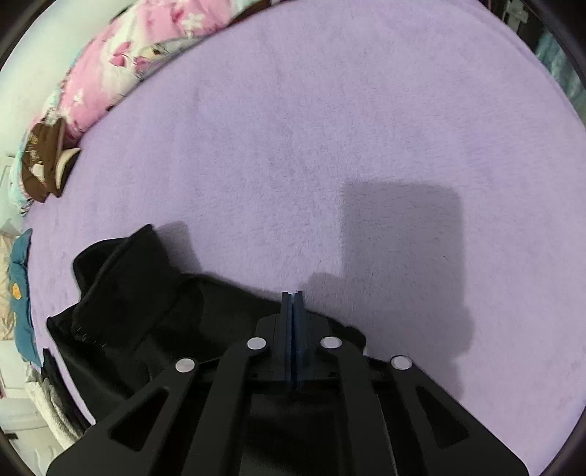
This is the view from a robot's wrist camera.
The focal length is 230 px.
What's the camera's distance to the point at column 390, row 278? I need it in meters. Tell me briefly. It's about 0.144 m away.
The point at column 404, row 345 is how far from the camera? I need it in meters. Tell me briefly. Roughly 0.137 m from the viewpoint.
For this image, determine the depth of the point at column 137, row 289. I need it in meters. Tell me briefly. That's 0.159 m.
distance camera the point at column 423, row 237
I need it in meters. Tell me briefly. 0.135 m.
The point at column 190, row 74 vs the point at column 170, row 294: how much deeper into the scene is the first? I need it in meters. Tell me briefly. It's 0.092 m farther away.
